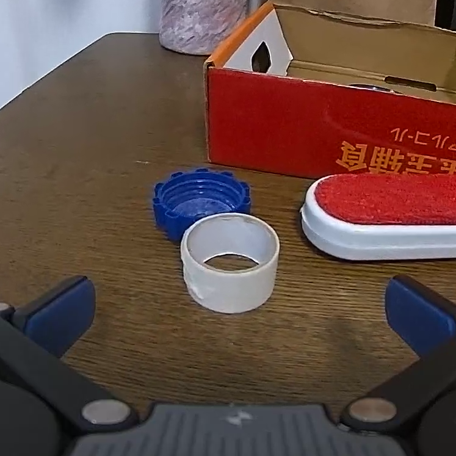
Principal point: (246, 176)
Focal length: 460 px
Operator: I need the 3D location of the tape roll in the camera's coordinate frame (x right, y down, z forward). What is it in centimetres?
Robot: (-1.0, 3.4, 22.9)
